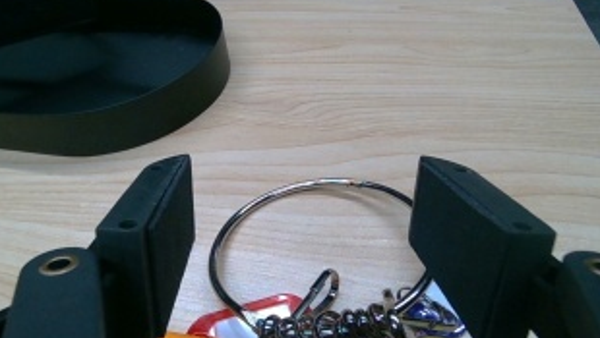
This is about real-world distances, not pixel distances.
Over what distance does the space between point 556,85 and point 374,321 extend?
7.70 inches

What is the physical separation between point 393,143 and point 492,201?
142 millimetres

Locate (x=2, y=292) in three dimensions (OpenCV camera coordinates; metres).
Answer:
(-0.127, 0.053, 0.169)

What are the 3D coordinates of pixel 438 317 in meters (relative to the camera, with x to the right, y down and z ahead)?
(0.047, 0.051, 0.148)

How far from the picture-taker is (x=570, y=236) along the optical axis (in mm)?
175

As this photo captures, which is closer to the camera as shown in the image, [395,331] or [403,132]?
[395,331]

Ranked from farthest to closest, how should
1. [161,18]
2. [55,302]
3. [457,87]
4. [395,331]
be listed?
[161,18], [457,87], [395,331], [55,302]

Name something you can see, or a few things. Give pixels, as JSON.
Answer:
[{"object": "metal key ring", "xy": [314, 190]}]

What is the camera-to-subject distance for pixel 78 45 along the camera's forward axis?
327mm

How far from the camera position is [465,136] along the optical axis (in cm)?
22.3

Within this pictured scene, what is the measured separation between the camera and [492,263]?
7.5 centimetres

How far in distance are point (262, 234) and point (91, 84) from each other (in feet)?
0.605

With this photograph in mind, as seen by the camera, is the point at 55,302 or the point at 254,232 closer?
the point at 55,302

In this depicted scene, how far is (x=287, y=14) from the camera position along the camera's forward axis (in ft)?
1.124

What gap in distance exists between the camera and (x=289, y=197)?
7.84 inches

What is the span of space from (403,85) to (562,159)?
9.2 centimetres

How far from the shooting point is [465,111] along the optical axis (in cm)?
23.7

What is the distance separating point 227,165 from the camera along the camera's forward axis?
21.8 cm
